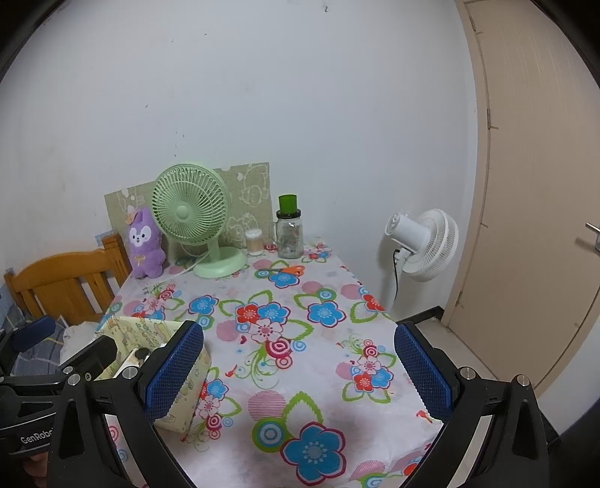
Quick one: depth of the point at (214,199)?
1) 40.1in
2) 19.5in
2)
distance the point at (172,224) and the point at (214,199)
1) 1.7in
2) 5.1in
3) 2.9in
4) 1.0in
2)
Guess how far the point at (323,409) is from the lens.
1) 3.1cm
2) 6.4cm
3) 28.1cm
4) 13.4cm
3)
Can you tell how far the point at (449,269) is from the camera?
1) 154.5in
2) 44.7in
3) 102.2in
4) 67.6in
2)
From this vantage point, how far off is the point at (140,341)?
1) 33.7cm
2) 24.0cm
1)
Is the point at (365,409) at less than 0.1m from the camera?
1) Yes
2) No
2)
